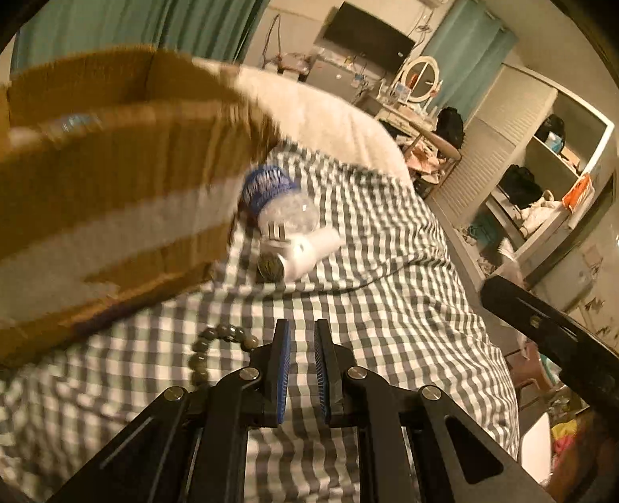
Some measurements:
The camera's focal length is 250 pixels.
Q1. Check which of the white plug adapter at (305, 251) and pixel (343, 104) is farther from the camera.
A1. pixel (343, 104)

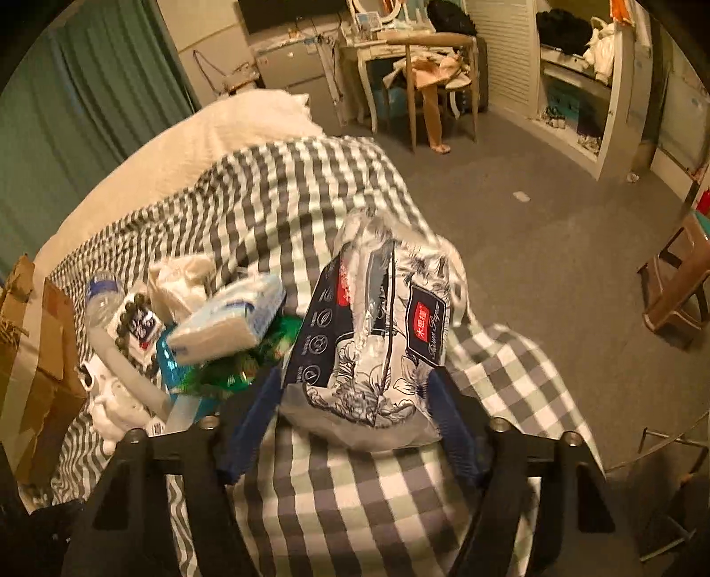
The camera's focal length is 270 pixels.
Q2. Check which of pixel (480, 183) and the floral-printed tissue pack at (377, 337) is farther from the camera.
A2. pixel (480, 183)

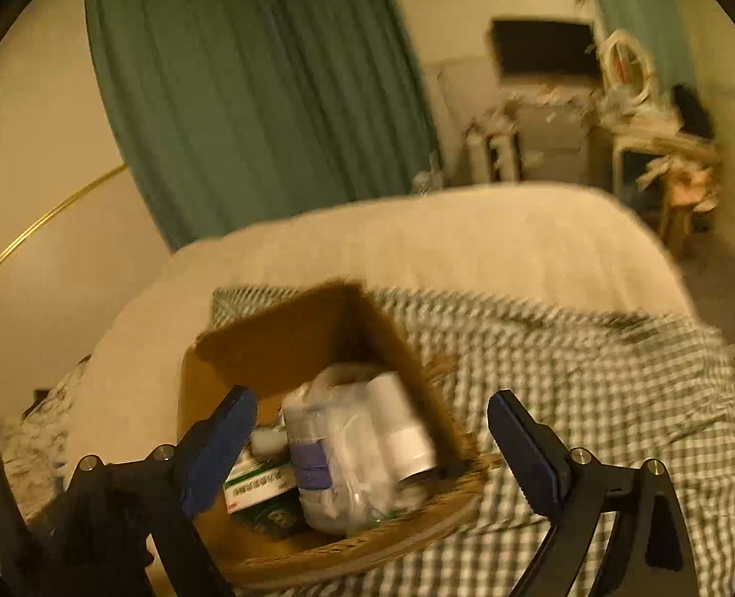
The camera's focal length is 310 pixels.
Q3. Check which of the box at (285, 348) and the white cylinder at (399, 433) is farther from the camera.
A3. box

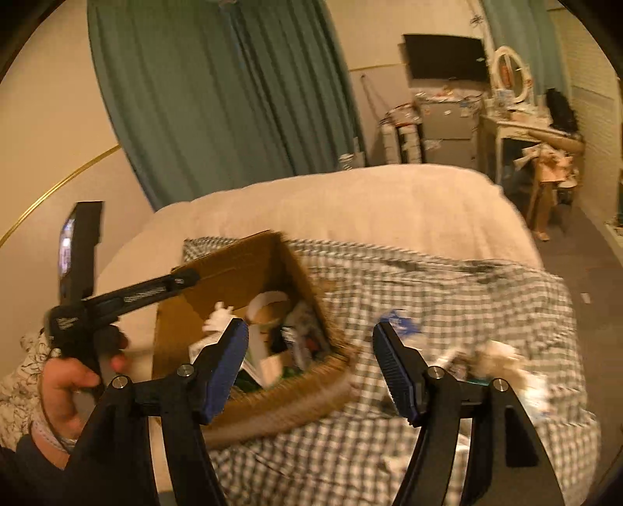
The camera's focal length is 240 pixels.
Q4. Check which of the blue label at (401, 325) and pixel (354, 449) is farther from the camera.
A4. blue label at (401, 325)

